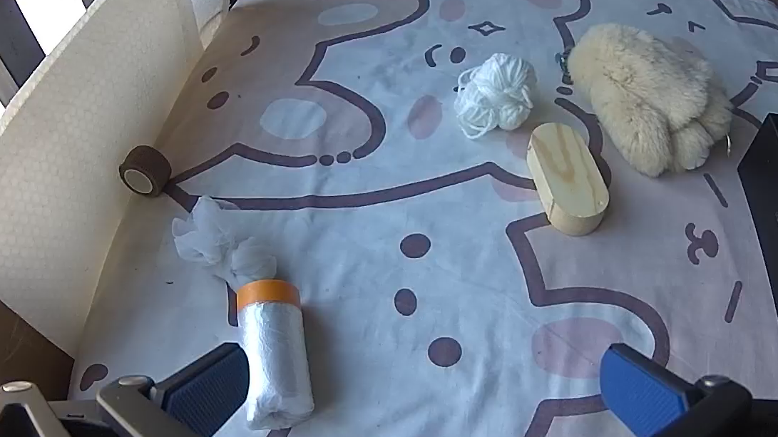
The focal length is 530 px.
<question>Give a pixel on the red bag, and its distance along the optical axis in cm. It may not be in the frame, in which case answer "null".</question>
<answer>null</answer>
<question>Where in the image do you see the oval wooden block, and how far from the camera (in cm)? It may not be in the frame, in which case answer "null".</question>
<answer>x=569, y=179, 38 cm</answer>
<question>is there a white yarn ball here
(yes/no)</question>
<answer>Yes.</answer>
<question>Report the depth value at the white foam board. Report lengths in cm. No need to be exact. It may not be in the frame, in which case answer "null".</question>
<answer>Around 35 cm.</answer>
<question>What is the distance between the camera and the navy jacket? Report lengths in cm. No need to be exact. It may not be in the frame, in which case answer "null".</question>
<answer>null</answer>
